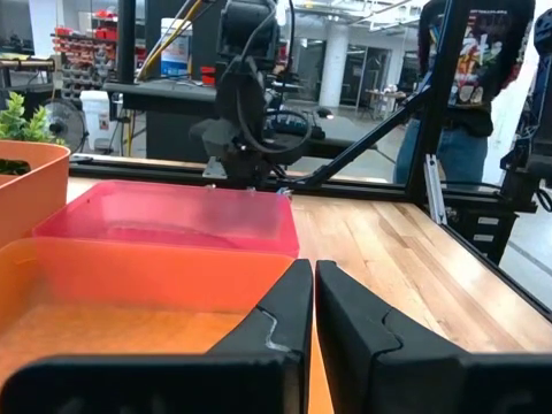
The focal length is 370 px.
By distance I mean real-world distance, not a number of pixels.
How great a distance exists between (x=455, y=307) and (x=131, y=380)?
1.514 ft

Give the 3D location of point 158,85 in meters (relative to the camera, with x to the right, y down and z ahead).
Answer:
(-0.337, -0.347, 1.069)

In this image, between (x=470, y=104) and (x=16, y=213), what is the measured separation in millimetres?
838

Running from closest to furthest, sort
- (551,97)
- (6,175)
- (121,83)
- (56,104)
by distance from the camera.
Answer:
(6,175) < (551,97) < (121,83) < (56,104)

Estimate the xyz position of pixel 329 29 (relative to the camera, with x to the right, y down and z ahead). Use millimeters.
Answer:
(609, -2023, 4235)

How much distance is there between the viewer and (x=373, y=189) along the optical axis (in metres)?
0.75

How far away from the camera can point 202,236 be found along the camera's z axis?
525mm

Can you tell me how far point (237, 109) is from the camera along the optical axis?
0.50m

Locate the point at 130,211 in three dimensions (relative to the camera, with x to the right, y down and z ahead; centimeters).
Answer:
(-20.1, 0.6, 51.5)

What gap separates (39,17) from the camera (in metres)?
3.94

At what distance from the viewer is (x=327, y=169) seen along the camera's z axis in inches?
29.55

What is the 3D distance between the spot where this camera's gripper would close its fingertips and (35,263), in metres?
0.33

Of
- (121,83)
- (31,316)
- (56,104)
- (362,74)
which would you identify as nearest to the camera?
(31,316)

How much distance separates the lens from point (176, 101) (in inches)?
39.57

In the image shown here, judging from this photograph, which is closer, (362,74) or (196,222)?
(196,222)

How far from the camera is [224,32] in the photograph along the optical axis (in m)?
0.43

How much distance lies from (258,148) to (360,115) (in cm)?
412.9

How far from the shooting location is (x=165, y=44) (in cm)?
117.7

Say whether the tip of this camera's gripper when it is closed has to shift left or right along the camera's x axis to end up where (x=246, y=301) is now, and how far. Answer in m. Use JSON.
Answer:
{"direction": "left", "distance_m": 0.040}

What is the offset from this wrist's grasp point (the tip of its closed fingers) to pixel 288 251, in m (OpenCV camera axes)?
(0.001, 0.025, 0.270)

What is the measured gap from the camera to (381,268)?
1.622 ft

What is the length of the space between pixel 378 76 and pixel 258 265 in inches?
176.15

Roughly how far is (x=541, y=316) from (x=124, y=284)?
1.503 feet

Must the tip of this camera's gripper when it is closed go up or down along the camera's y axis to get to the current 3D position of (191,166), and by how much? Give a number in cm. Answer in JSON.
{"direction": "up", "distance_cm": 10.6}

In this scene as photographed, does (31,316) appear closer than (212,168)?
Yes

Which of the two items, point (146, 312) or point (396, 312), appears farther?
point (146, 312)

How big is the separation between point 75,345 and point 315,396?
0.675 feet
